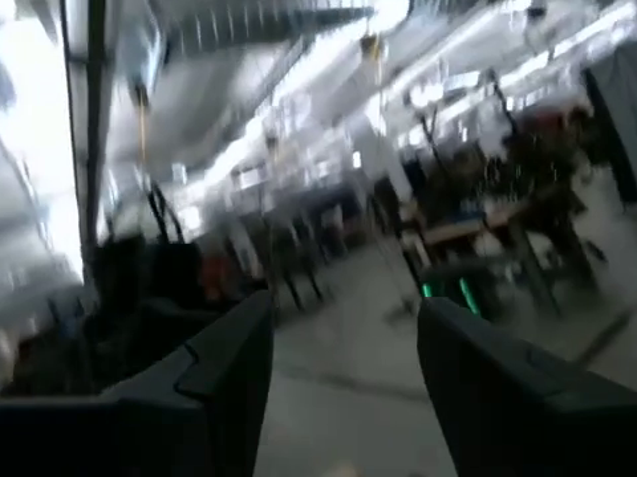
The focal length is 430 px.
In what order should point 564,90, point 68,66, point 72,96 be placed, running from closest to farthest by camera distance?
point 68,66
point 72,96
point 564,90

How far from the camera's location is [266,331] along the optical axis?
3.58 inches

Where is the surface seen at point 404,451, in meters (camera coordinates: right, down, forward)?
(0.464, 1.158, 2.358)

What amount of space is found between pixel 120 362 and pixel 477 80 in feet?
14.94

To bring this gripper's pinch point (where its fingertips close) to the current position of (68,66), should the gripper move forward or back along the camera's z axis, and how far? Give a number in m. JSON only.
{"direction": "forward", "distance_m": 1.707}

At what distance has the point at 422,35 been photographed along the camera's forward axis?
428.3 cm

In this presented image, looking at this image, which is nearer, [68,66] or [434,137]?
[68,66]

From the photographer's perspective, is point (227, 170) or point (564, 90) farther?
point (227, 170)

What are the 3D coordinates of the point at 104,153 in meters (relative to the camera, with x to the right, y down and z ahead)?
(-1.401, -0.559, 2.774)

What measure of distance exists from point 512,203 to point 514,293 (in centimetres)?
91.7

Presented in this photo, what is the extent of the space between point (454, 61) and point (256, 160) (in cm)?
231.2

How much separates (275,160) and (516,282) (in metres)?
2.77

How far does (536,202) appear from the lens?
3.34 meters

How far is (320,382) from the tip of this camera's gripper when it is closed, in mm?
3954

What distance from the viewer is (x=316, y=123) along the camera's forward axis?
187.72 inches

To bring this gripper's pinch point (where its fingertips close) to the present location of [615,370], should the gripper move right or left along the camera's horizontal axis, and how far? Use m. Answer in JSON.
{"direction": "right", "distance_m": 1.530}

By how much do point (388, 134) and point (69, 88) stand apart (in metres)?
3.27

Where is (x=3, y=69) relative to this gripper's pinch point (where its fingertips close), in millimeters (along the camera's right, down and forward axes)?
(-1700, -925, 2142)

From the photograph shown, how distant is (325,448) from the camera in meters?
2.72

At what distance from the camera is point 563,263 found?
137.51 inches

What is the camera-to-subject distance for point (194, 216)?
5060 mm

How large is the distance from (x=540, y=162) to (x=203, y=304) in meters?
3.83

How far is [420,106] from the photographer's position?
4453 millimetres

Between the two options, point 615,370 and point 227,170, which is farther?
point 227,170

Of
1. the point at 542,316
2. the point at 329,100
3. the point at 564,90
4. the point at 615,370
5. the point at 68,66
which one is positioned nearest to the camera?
the point at 68,66

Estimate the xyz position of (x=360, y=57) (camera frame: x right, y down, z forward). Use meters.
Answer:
(0.439, -1.911, 4.544)

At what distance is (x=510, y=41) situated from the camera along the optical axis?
4123 millimetres
